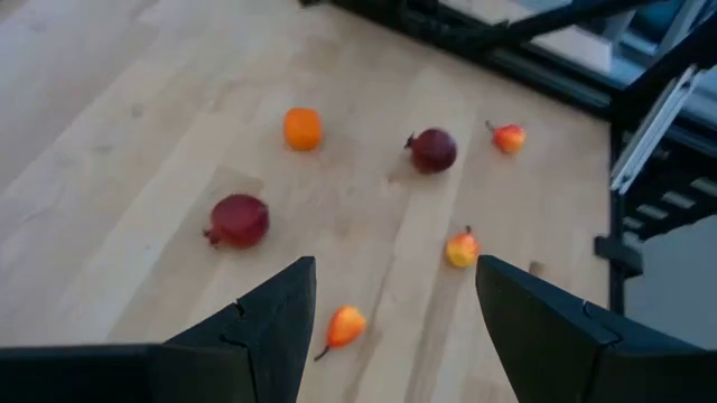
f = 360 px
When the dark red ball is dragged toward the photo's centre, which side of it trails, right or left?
left

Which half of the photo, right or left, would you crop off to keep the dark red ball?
right

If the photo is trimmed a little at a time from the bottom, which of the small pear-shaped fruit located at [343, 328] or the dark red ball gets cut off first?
the small pear-shaped fruit

